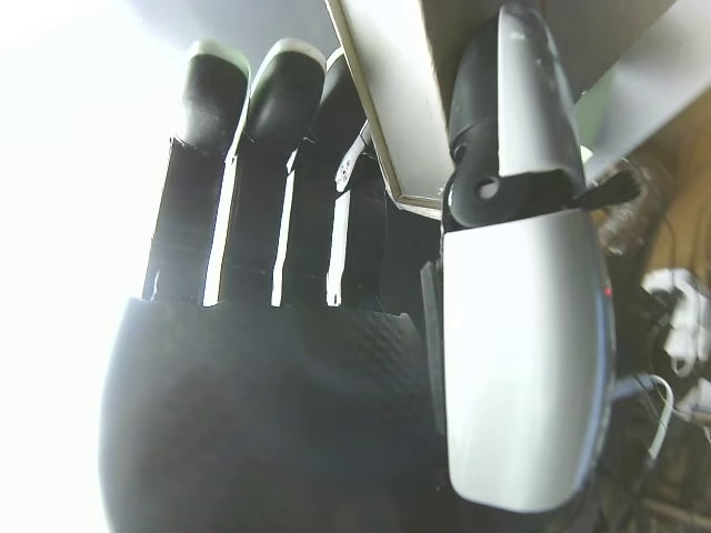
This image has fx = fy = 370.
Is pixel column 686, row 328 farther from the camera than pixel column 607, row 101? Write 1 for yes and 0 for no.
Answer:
1
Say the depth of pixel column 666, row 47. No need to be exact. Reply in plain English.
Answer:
About 0.40m.
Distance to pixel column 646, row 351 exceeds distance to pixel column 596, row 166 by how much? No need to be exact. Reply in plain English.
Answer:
That's about 0.32m.
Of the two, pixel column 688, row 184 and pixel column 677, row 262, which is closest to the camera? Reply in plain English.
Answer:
pixel column 677, row 262
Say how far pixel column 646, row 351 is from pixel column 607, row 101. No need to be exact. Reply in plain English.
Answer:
My estimate is 0.69m.
